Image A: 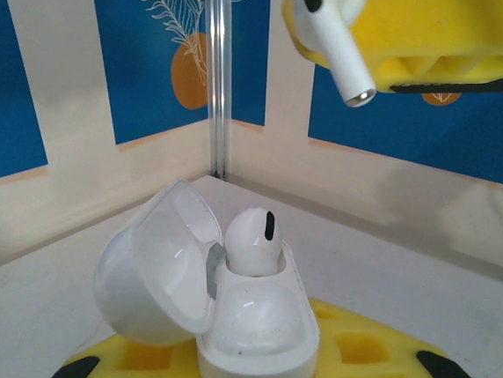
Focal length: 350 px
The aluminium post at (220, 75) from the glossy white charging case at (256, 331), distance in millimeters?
788 millimetres

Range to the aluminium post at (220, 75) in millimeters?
789 millimetres

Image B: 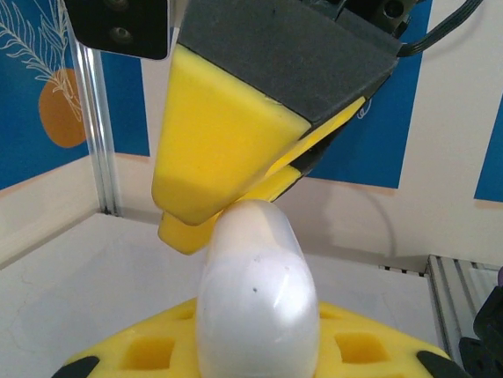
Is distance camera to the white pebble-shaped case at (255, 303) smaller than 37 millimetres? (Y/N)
N

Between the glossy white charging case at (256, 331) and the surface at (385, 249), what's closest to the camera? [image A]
the glossy white charging case at (256, 331)

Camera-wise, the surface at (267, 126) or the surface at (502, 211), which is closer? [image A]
the surface at (502, 211)

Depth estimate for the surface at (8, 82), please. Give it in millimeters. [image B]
593 millimetres

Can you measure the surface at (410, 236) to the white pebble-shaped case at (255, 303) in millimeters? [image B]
674 millimetres

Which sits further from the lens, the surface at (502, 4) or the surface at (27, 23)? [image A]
the surface at (27, 23)

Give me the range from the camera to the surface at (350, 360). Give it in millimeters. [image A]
71 millimetres

